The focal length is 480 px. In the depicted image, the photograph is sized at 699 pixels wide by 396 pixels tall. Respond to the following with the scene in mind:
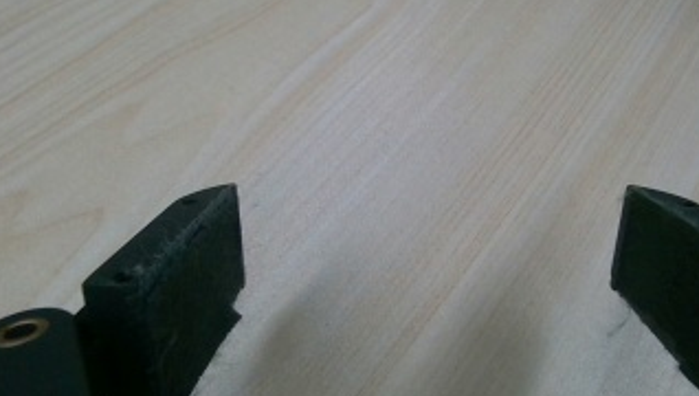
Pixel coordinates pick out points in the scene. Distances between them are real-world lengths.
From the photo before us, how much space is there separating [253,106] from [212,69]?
22 mm

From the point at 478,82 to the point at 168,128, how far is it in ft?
0.330

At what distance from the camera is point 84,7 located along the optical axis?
17.4 cm

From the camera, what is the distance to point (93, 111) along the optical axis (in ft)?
0.501

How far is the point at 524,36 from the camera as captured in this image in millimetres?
167

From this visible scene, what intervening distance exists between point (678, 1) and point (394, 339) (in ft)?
0.570

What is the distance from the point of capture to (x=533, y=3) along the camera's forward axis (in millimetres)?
175

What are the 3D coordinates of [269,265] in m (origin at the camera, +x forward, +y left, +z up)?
(0.129, 0.021, -0.018)

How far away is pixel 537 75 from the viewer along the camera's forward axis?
15.8 cm

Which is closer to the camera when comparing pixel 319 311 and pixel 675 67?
pixel 319 311

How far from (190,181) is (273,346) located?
0.054 meters

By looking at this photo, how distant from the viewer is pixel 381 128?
14.8cm

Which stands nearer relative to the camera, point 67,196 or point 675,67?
point 67,196

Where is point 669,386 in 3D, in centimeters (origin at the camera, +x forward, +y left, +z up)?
(11.2, -7.8, -4.6)

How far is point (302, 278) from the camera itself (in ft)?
0.416

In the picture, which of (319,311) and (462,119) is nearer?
(319,311)

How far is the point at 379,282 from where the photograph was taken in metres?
0.126

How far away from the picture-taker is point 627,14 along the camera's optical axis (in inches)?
6.75

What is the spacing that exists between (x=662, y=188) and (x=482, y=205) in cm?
5.7

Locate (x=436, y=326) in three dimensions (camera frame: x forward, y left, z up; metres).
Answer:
(0.120, -0.022, -0.032)

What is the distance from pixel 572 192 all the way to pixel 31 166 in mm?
159
